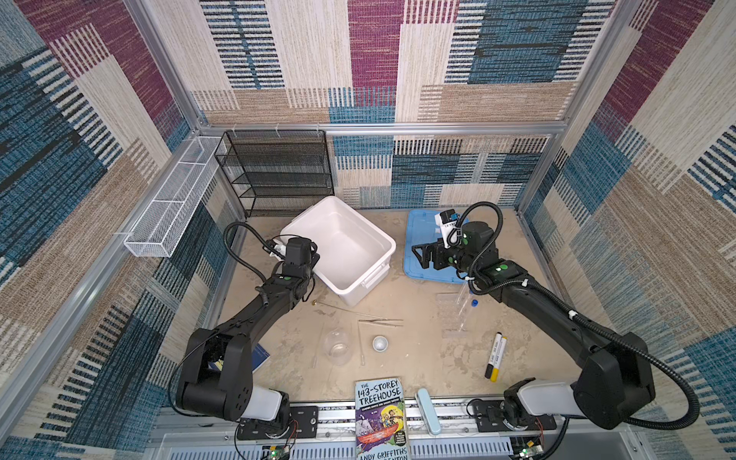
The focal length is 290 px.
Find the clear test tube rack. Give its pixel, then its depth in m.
(455, 321), 0.909 m
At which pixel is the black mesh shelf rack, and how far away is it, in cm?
(262, 166), 110.6 cm
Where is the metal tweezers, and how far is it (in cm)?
(383, 321), 91.8 cm
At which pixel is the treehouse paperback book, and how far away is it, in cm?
(378, 397), 75.7 cm
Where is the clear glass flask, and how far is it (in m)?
(339, 345), 0.885 m
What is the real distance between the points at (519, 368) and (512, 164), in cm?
73.7
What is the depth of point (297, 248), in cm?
67.8
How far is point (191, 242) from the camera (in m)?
0.917
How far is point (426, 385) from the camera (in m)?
0.802
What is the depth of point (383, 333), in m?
0.888
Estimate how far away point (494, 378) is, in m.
0.807
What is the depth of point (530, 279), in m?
0.566
